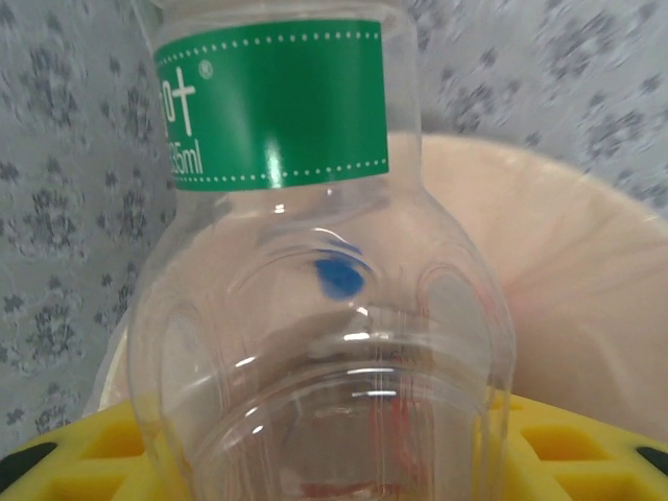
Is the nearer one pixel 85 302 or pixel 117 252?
pixel 85 302

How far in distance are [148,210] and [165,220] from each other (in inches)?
1.29

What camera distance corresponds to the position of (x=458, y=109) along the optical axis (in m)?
0.35

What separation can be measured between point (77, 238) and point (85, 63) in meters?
0.13

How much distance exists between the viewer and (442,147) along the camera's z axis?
221 millimetres

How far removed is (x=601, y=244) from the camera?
0.21 meters

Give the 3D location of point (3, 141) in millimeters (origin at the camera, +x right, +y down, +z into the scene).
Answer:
(-197, -64, 238)

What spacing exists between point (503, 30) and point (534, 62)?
3.5cm

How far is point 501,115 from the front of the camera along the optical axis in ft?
1.13

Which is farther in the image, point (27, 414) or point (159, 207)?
point (159, 207)

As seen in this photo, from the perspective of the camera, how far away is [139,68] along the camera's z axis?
0.33 metres

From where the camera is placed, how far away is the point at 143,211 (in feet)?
1.25

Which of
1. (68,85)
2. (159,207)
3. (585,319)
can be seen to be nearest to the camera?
(585,319)

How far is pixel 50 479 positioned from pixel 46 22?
293mm

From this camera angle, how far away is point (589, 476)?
0.06 m

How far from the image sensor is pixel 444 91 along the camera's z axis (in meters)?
0.34

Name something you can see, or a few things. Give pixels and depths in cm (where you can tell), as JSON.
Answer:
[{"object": "green-label bottle", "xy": [304, 261]}, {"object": "bin", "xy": [565, 261], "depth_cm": 23.8}]

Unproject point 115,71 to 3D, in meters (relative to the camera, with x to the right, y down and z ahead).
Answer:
(-0.171, -0.137, 0.310)
